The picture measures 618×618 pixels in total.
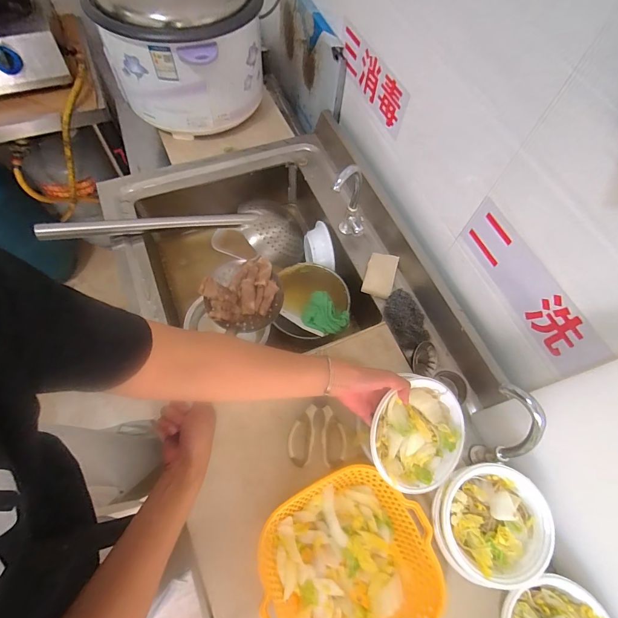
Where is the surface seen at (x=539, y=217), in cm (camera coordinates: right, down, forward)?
(32.4, -12.5, 47.7)

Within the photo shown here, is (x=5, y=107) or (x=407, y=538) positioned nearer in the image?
(x=407, y=538)

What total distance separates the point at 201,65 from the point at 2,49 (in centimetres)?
57.5

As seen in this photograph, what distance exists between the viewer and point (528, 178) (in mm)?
473

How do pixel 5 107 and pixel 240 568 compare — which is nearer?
pixel 240 568

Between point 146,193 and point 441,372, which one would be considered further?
point 146,193

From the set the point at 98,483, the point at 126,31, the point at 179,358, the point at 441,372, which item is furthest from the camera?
the point at 126,31

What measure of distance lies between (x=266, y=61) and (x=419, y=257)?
90.3cm

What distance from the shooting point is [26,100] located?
0.962 metres

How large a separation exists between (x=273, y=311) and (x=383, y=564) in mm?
445

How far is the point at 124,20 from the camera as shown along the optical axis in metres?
0.710

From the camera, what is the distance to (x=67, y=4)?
3.864 feet

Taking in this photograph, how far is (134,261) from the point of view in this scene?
78.6cm

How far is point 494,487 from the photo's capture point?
49.8cm

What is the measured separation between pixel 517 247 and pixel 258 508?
57.2 centimetres

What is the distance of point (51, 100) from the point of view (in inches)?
38.61

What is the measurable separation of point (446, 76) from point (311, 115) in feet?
1.831

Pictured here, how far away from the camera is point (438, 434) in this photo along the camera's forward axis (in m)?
0.516

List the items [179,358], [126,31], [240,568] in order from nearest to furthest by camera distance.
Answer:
[179,358]
[240,568]
[126,31]

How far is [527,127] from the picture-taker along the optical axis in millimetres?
457

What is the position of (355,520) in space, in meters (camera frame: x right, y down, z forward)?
(0.075, 0.335, 0.515)

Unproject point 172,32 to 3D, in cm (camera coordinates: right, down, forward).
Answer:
(-27.5, -55.6, 72.2)

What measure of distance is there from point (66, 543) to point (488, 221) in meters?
0.717
